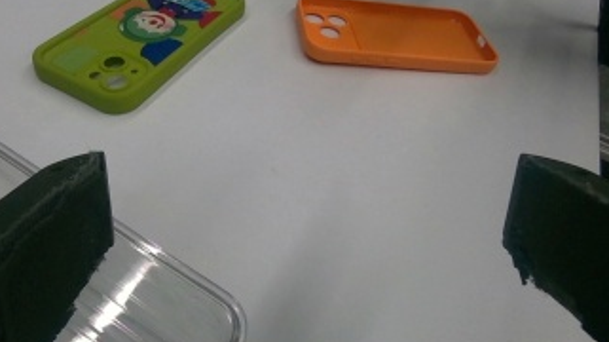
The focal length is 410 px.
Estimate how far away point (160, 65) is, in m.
0.26
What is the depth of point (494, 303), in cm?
19.4
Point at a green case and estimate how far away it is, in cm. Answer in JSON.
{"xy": [116, 56], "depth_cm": 25.9}
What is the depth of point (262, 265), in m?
0.19
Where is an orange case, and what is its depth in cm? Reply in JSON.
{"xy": [355, 31], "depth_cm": 32.8}
